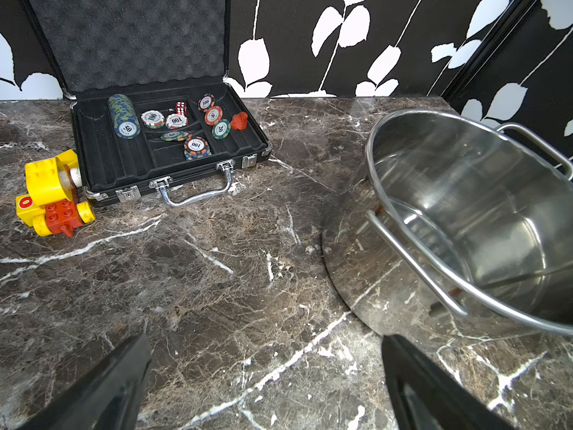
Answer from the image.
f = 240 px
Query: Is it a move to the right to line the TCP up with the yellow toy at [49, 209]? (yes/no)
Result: No.
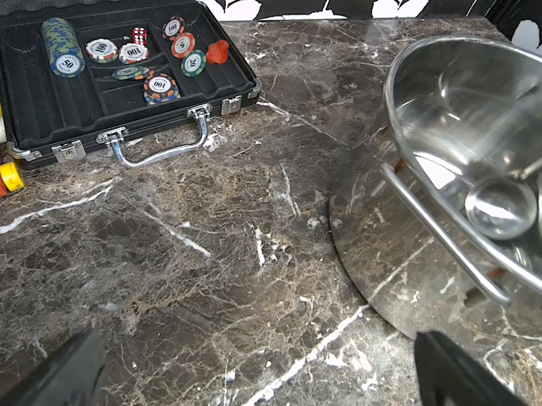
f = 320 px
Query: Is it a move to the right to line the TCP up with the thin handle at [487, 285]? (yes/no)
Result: Yes.
